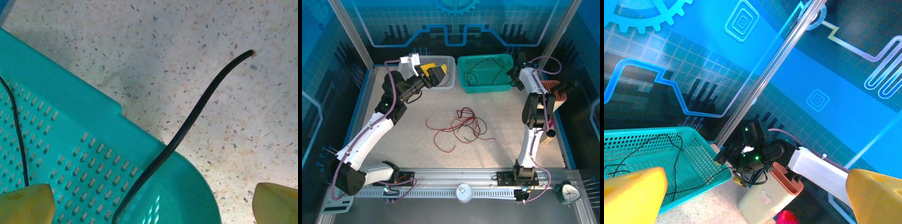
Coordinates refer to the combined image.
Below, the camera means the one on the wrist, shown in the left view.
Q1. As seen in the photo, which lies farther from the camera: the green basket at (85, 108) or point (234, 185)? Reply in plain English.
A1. Comparing the green basket at (85, 108) with point (234, 185), the object at greater depth is point (234, 185).

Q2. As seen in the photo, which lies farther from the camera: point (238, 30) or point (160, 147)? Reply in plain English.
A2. Comparing point (238, 30) with point (160, 147), the object at greater depth is point (238, 30).

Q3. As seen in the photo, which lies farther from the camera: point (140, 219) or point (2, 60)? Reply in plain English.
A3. Comparing point (140, 219) with point (2, 60), the object at greater depth is point (140, 219).

